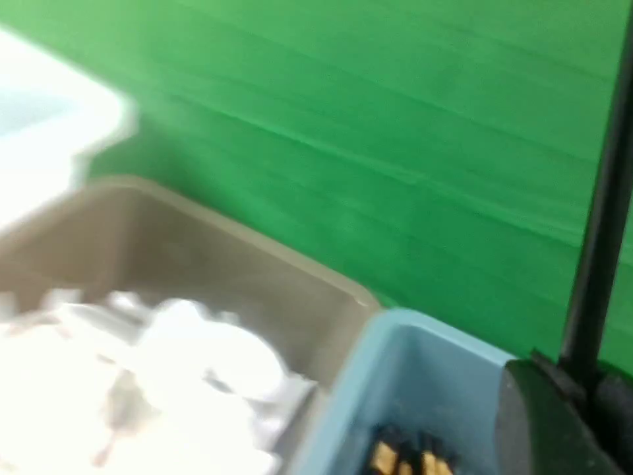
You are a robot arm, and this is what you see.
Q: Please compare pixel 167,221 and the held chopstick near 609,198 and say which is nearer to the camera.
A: held chopstick near 609,198
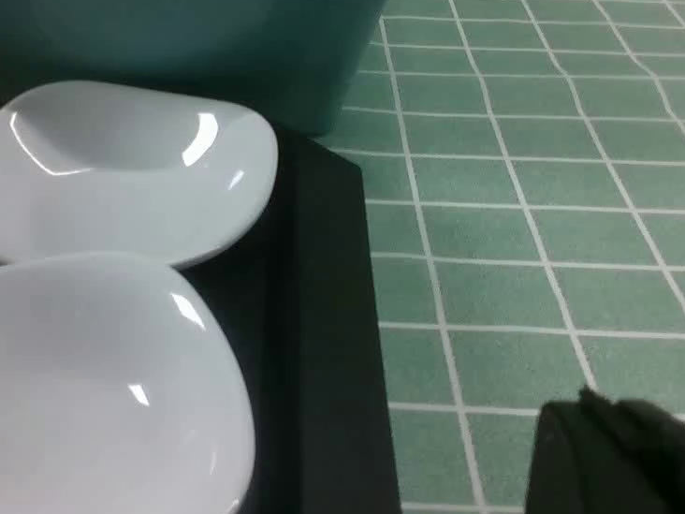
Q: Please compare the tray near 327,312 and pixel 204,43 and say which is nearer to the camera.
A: tray near 327,312
